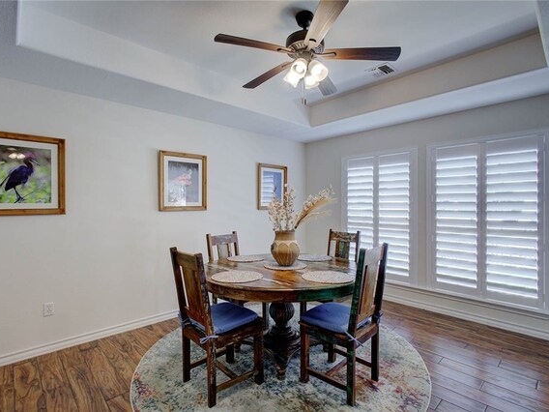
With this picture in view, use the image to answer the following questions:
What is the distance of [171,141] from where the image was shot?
355 cm

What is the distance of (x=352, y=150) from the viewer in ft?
14.9

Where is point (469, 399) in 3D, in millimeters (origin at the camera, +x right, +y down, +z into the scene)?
(1327, 1318, 2004)

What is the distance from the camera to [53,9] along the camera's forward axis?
2.16m

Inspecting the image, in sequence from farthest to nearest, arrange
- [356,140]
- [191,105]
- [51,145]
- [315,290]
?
[356,140], [191,105], [51,145], [315,290]

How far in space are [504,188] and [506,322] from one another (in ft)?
4.68

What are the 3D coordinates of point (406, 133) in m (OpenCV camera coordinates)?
(1.75, -0.96, 3.92)

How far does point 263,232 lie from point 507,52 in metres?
3.42

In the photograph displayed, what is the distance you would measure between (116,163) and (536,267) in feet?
14.5

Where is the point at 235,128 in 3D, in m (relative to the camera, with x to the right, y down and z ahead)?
(-0.54, -1.08, 4.14)

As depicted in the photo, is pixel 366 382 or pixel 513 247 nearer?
pixel 366 382

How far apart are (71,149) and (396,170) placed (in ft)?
12.3

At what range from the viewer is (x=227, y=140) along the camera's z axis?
407 cm

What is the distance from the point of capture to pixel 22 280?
2640 mm

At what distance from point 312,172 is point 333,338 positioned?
11.3 feet

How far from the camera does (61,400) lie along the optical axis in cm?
205

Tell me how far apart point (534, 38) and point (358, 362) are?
116 inches

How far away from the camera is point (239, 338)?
204 cm

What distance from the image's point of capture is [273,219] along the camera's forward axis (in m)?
2.58

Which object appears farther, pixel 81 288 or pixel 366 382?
pixel 81 288

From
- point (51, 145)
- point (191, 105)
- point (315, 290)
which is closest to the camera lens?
point (315, 290)

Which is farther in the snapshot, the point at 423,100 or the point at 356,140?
the point at 356,140

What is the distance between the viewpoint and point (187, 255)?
1932 mm
